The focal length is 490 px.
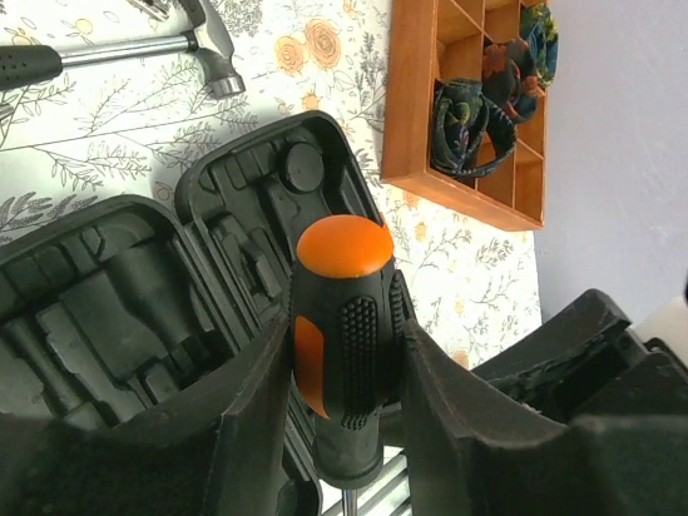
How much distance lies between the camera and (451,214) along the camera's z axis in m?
0.532

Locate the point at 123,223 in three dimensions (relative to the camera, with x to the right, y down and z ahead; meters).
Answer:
(-0.120, -0.019, 0.268)

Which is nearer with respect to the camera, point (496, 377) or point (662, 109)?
point (496, 377)

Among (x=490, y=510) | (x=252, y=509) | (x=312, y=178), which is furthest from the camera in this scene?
(x=312, y=178)

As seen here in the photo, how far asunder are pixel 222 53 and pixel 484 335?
1.409 feet

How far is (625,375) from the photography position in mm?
193

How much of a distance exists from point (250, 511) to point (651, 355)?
175mm

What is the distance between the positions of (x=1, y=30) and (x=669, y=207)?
0.698 metres

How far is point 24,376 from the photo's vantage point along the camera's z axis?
0.715 feet

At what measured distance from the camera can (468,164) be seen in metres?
0.458

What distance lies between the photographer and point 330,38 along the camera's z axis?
0.402m

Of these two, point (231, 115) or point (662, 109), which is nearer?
point (231, 115)

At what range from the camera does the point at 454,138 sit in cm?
41.1

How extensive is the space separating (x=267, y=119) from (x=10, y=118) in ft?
0.522

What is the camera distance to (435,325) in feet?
1.654

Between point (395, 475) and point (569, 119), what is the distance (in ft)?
1.722

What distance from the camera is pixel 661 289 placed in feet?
2.116

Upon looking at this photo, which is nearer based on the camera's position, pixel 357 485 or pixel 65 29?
pixel 357 485

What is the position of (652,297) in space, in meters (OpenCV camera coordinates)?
(0.425, 0.054, 0.654)

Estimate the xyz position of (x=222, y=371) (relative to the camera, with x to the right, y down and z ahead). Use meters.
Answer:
(-0.025, 0.023, 0.100)

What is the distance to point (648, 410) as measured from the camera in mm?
181

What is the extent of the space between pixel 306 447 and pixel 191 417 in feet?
0.909

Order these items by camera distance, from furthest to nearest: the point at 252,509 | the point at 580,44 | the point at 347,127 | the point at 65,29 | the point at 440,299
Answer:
the point at 580,44, the point at 440,299, the point at 347,127, the point at 65,29, the point at 252,509
